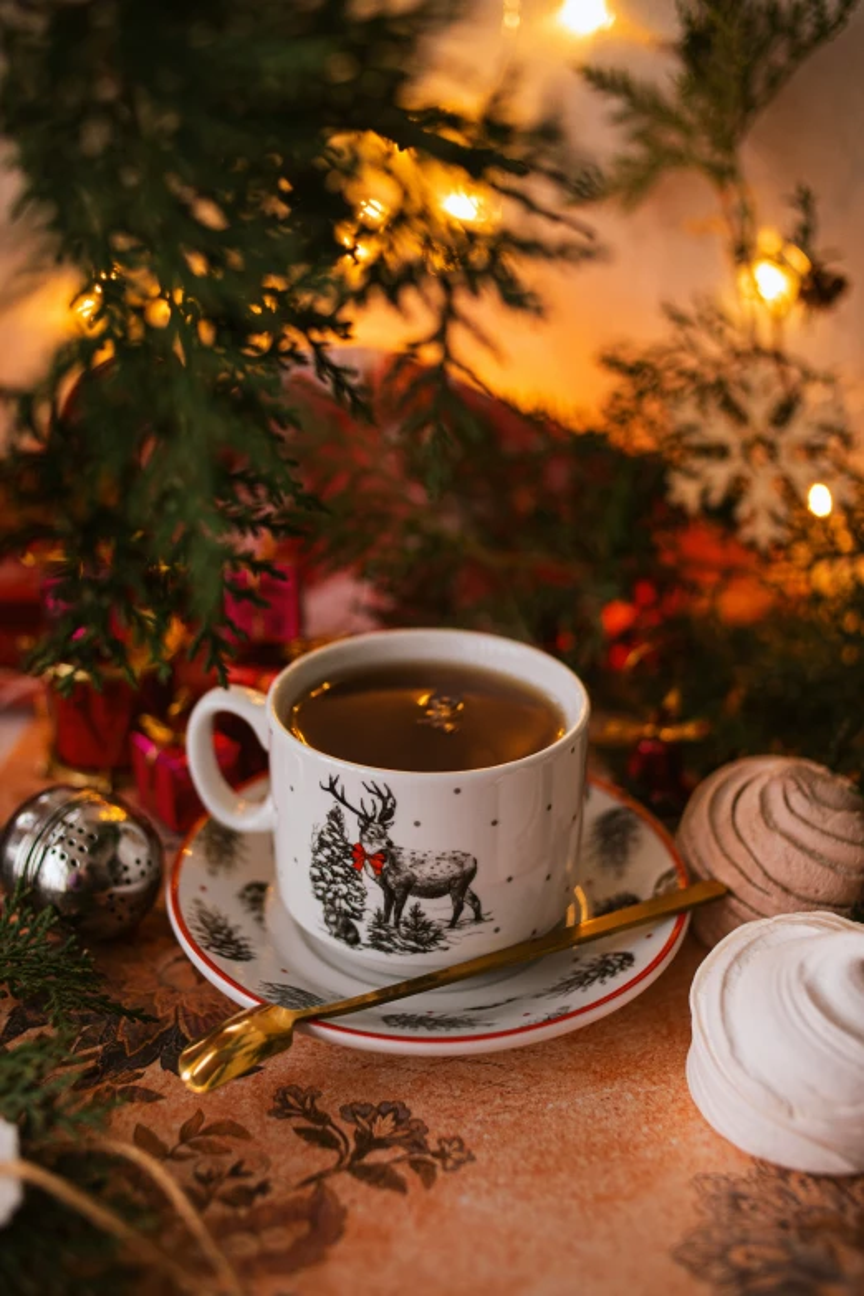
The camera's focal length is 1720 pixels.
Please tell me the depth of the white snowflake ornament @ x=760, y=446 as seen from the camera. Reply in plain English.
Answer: Around 60.9 cm.
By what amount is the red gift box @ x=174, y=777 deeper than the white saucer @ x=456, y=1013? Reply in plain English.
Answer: 9.0 cm.
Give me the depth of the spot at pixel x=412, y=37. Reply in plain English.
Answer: Depth: 42.6 cm.
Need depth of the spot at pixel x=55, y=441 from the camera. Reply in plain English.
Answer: About 46.0 cm from the camera.
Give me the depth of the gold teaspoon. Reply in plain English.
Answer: Roughly 45.1 cm.
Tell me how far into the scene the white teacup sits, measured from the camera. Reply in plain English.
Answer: Roughly 46.3 cm.
